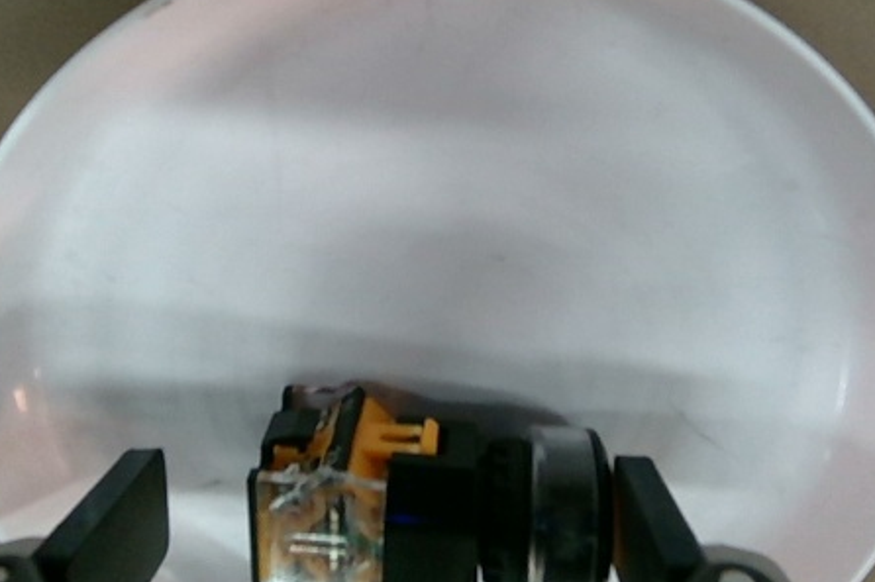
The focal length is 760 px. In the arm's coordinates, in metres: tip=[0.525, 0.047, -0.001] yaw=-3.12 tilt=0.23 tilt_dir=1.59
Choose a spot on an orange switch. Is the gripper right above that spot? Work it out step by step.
Orange switch: at (430, 526)
Spot straight below the gripper: (396, 473)
Offset right in the picture: about 0.008 m
Offset up in the picture: about 0.010 m (measured parallel to the ground, though from here the point appears below the landing spot)
Picture right, in the arm's axes = (cos(yaw), sin(yaw)) = (cos(-3.12), sin(-3.12)) = (-1.000, -0.022)
Picture up, in the arm's axes = (-sin(yaw), cos(yaw)) = (0.022, -1.000)
Move = offset right * picture right + offset up * picture up = 0.008 * (-1.000, -0.022) + 0.010 * (0.022, -1.000) = (-0.008, -0.010) m
Goal = tip + move = (0.525, 0.047) + (-0.008, -0.010) = (0.517, 0.037) m
Length of the move = sqrt((-0.008)^2 + (-0.010)^2) = 0.013 m
Lined up (within 0.02 m)? 0.013 < 0.02, so yes
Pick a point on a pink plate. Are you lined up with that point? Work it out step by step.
Pink plate: at (444, 155)
Spot straight below the gripper: (396, 473)
Offset right in the picture: about 0.012 m
Offset up in the picture: about 0.071 m
Picture right, in the arm's axes = (cos(yaw), sin(yaw)) = (cos(-3.12), sin(-3.12)) = (-1.000, -0.022)
Picture up, in the arm's axes = (-sin(yaw), cos(yaw)) = (0.022, -1.000)
Move = offset right * picture right + offset up * picture up = 0.012 * (-1.000, -0.022) + 0.071 * (0.022, -1.000) = (-0.010, -0.071) m
Goal = tip + move = (0.525, 0.047) + (-0.010, -0.071) = (0.515, -0.024) m
Length of the move = sqrt((-0.010)^2 + (-0.071)^2) = 0.072 m
Lined up (within 0.02 m)? 0.072 >= 0.02, so no
